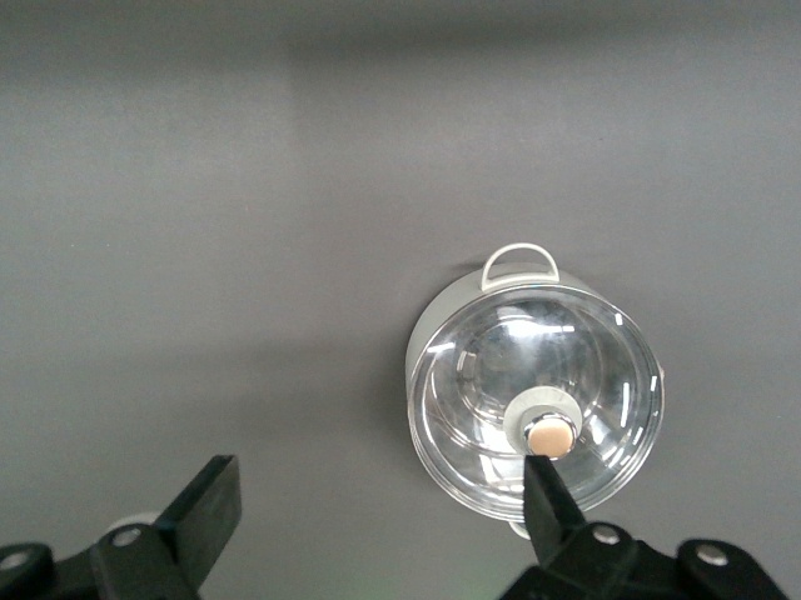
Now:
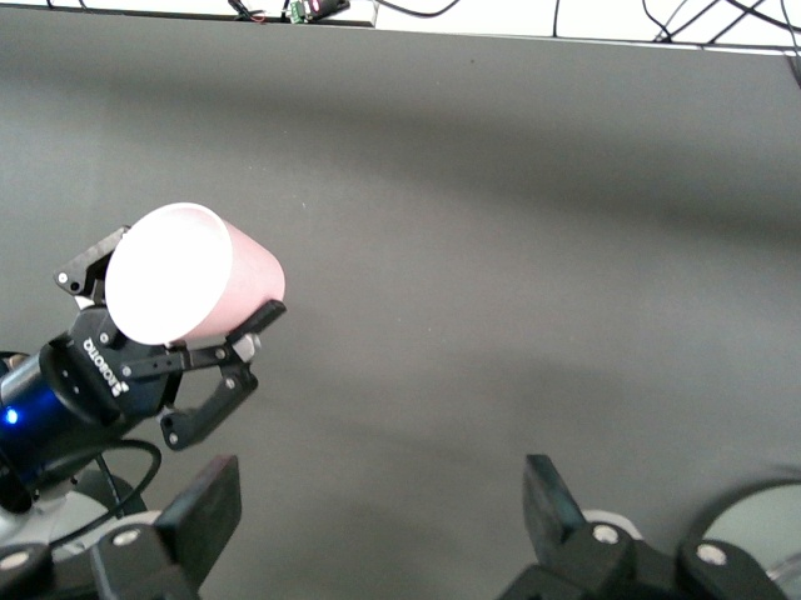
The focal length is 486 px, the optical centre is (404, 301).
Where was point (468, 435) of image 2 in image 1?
[186, 337]
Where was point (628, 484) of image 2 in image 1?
[342, 329]
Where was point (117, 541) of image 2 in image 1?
on the gripper
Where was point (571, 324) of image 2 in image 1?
[240, 193]
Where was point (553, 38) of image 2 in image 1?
out of view
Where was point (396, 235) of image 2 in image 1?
[28, 152]
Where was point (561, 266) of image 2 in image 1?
[209, 137]
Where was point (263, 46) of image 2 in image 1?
out of view
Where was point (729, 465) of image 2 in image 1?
[416, 281]
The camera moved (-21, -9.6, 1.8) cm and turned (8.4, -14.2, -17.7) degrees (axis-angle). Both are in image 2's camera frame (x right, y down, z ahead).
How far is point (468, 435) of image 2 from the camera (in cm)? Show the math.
In image 1: (186, 337)
Lens distortion: small
With the camera's turn undone = (186, 337) rotated by (-8.4, 14.2, 17.7) degrees = (304, 357)
Disparity in x = 304 - 468 = -164 px
Pixels from centre = 304 - 404 = -100 px
Depth = (focal length * move right - pixels from centre * move ahead) / disparity = (486 * (-21) - (-100) * 1.8) / (-164) = (-10206 - (-180)) / (-164) = -10026 / (-164) = 61.1 cm
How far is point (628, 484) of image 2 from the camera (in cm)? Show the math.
In image 1: (342, 329)
Lens distortion: small
With the camera's turn undone = (342, 329) rotated by (-8.4, 14.2, 17.7) degrees = (444, 399)
Disparity in x = 444 - 628 = -184 px
Pixels from centre = 444 - 404 = 40 px
Depth = (focal length * move right - pixels from centre * move ahead) / disparity = (486 * (-21) - 40 * 1.8) / (-184) = (-10206 - 72) / (-184) = -10278 / (-184) = 55.9 cm
